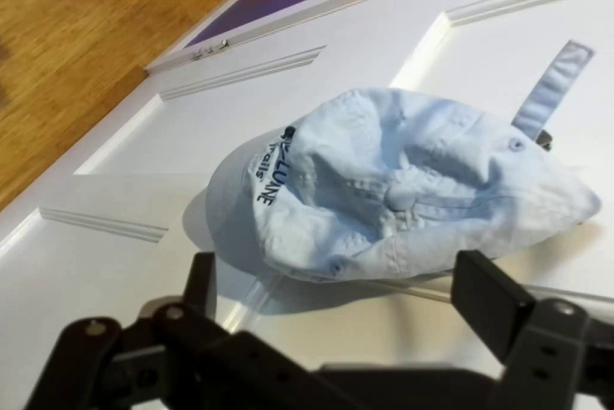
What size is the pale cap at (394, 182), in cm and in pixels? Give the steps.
Actual size ~ 19.1 cm
Opposite edges: (250, 192), (571, 171)
Size in the image = sqrt((571 - 250)**2 + (192 - 171)**2) = 322 px
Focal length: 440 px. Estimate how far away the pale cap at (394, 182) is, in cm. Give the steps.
Depth = focal length * actual size / size in the image = 440 * 19.1 / 322 = 26.1 cm
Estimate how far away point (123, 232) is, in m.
0.600
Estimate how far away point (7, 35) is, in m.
1.027
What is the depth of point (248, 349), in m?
0.093
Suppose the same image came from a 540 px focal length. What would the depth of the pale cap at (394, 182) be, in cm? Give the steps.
Depth = focal length * actual size / size in the image = 540 * 19.1 / 322 = 32.0 cm
